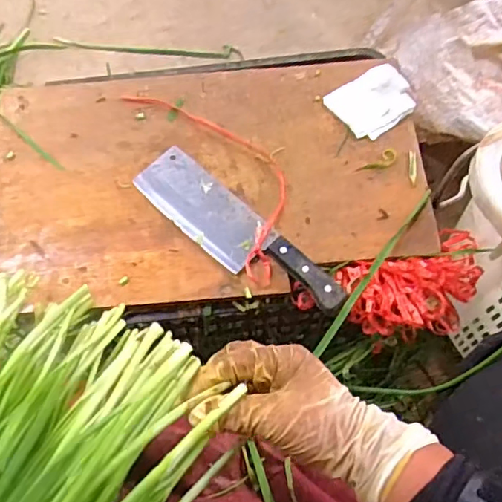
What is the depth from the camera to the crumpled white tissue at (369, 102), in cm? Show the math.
Edge pixels: (342, 122), (408, 82)
Physical size across the view ~ 9.4 cm
Size in the image = sqrt((408 - 342)**2 + (122 - 82)**2) = 77 px
Focal length ~ 540 px
Depth = focal length * physical size / size in the image = 540 * 9.4 / 77 = 65.9 cm
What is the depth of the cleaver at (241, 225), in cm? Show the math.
Edge pixels: (153, 161), (331, 312)
Physical size across the view ~ 25.9 cm
Size in the image = sqrt((331 - 153)**2 + (312 - 161)**2) = 233 px
Depth = focal length * physical size / size in the image = 540 * 25.9 / 233 = 60.0 cm
